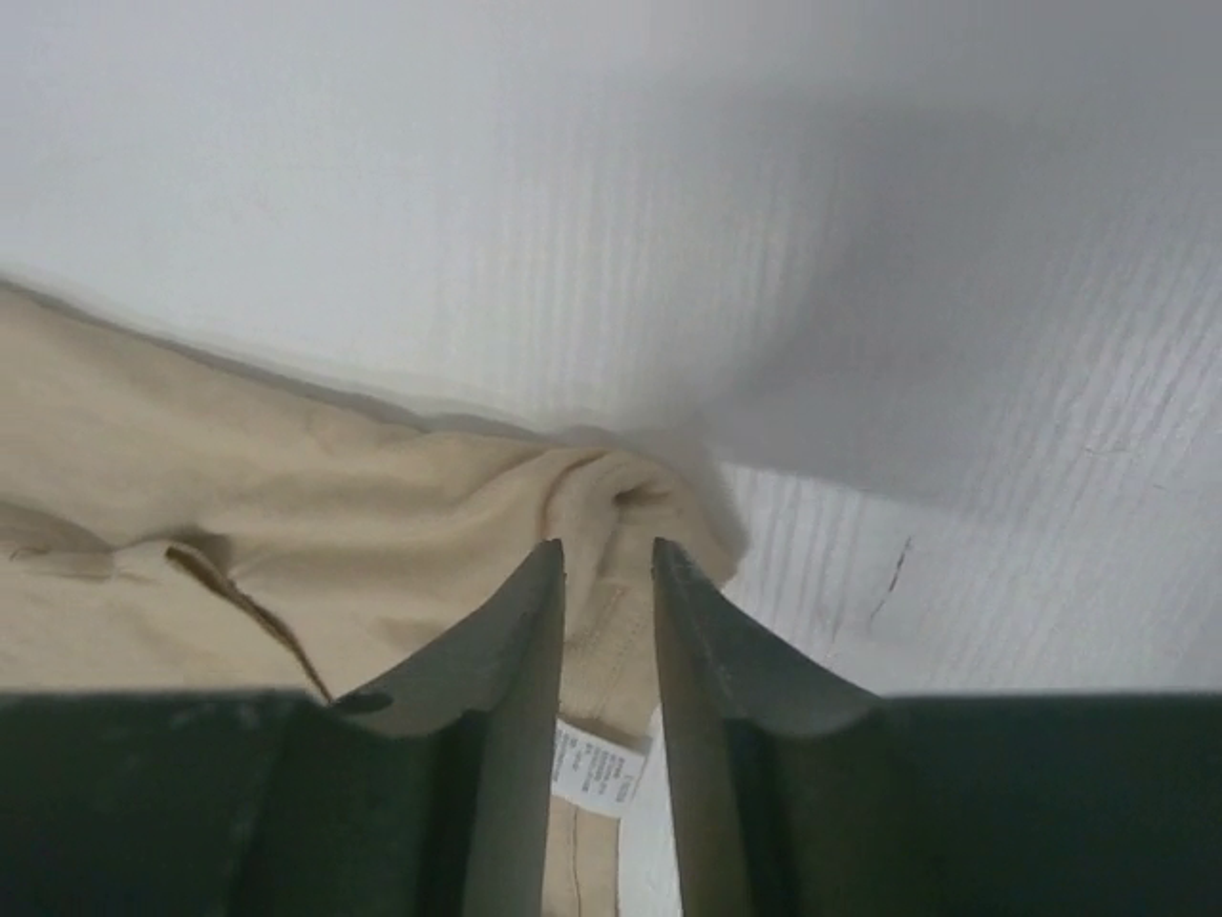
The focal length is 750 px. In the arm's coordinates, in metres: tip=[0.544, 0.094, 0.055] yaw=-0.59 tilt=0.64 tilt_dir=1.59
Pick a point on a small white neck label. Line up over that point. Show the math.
Small white neck label: at (596, 772)
Where the gripper would land: (660, 498)
Offset right in the image: about -0.020 m
Offset up in the image: about -0.093 m
Image right, in the arm's axes = (cos(yaw), sin(yaw)) = (cos(-0.59), sin(-0.59)) = (0.831, -0.556)
Image up, in the arm's axes = (-sin(yaw), cos(yaw)) = (0.556, 0.831)
Move = offset right * image right + offset up * image up = -0.020 * (0.831, -0.556) + (-0.093) * (0.556, 0.831) = (-0.068, -0.066) m
Goal = tip + move = (0.544, 0.094) + (-0.068, -0.066) = (0.476, 0.028) m
Distance to move = sqrt((-0.068)^2 + (-0.066)^2) = 0.095 m
Lined up before the move (within 0.02 m)? 0.095 >= 0.02, so no
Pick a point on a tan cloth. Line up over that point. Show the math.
Tan cloth: at (210, 526)
Where the gripper would land: (660, 498)
Offset right in the image: about -0.164 m
Offset up in the image: about -0.039 m
Image right, in the arm's axes = (cos(yaw), sin(yaw)) = (cos(-0.59), sin(-0.59)) = (0.831, -0.556)
Image up, in the arm's axes = (-sin(yaw), cos(yaw)) = (0.556, 0.831)
Move = offset right * image right + offset up * image up = -0.164 * (0.831, -0.556) + (-0.039) * (0.556, 0.831) = (-0.158, 0.059) m
Goal = tip + move = (0.544, 0.094) + (-0.158, 0.059) = (0.386, 0.153) m
Distance to move = sqrt((-0.158)^2 + 0.059^2) = 0.169 m
Lined up before the move (within 0.02 m)? 0.169 >= 0.02, so no
